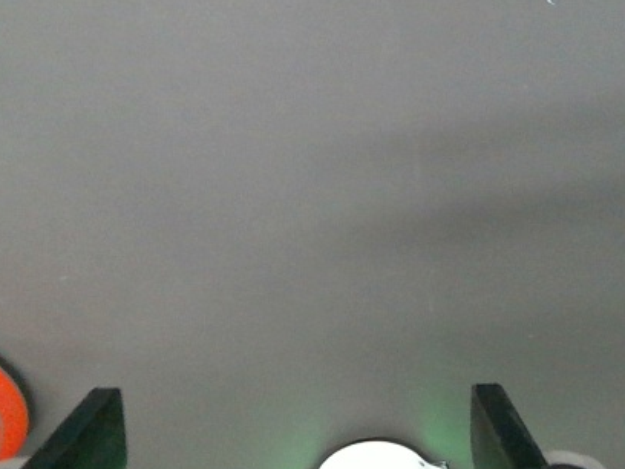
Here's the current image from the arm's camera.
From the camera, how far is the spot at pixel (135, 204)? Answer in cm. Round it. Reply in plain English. The spot at pixel (135, 204) is at a depth of 60 cm.
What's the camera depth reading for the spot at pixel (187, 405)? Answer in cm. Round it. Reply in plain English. The range from the camera to the spot at pixel (187, 405) is 70 cm.
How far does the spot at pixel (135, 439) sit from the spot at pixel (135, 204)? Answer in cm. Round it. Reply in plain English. The actual distance between the spot at pixel (135, 204) and the spot at pixel (135, 439) is close to 30 cm.
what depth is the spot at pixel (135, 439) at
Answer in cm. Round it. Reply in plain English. The depth of the spot at pixel (135, 439) is 72 cm.
